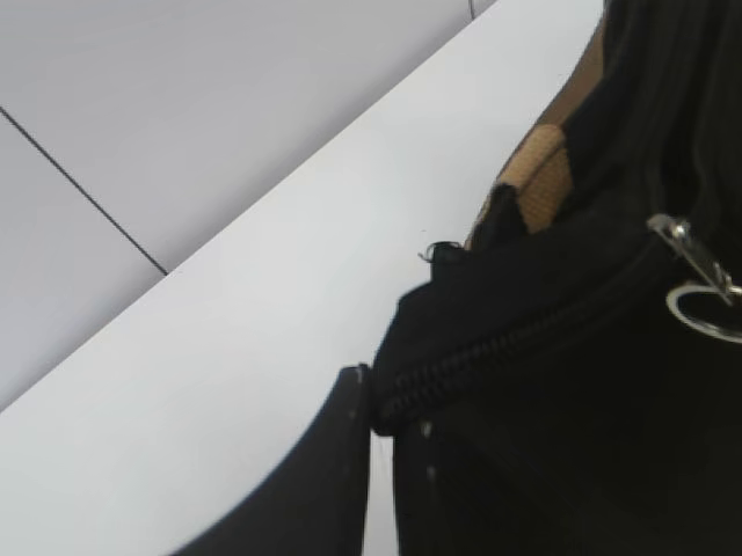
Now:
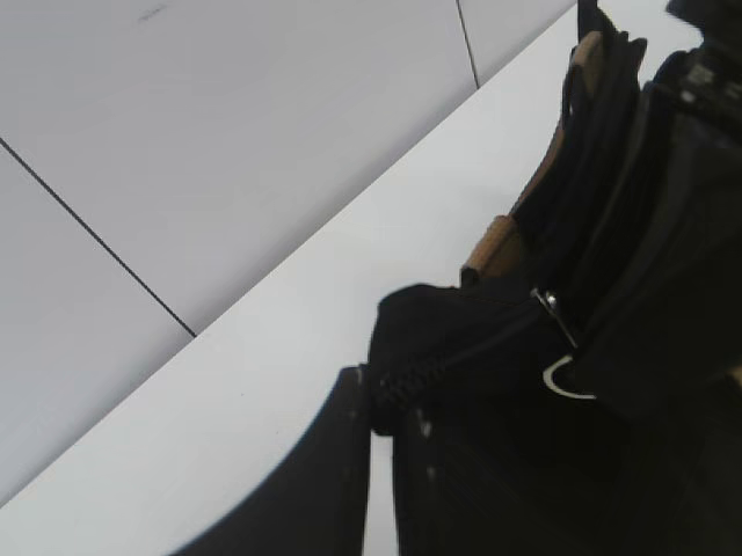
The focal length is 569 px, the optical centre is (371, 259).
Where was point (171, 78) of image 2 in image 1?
out of view
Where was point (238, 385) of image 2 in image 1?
[215, 326]
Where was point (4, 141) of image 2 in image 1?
out of view
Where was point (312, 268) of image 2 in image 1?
[295, 204]
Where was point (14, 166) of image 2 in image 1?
out of view
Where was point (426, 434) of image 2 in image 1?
on the gripper
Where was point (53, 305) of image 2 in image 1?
out of view
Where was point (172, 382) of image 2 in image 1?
[141, 323]
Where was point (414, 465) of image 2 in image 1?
on the gripper
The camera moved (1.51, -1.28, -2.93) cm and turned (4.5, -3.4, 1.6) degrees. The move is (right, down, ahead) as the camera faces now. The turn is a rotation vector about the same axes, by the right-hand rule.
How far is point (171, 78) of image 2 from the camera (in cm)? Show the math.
Match in image 1: out of view, so can't triangulate
Estimated depth: about 36.3 cm
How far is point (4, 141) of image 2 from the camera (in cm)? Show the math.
Match in image 1: out of view, so can't triangulate
Estimated depth: about 31.4 cm
